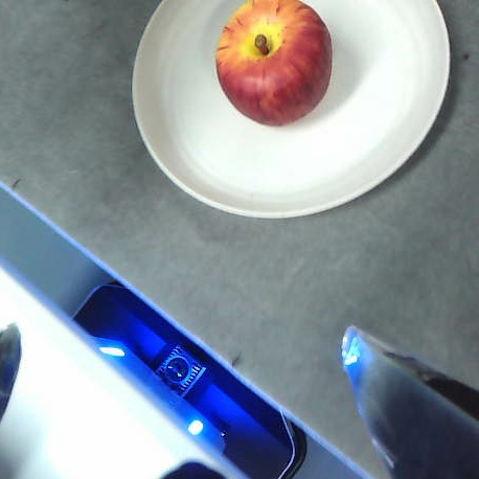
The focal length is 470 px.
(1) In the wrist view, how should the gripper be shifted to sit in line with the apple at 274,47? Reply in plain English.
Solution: Getting the TCP in line with the apple at 274,47 takes 5.1 cm right and 8.2 cm up.
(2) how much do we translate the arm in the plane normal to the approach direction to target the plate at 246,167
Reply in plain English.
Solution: Depth aside, aligning with the plate at 246,167 needs a move of 4.2 cm right and 0.7 cm up.
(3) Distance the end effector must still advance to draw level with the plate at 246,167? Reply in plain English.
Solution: The gripper's remaining advance to be level with the plate at 246,167 is 20.9 cm.
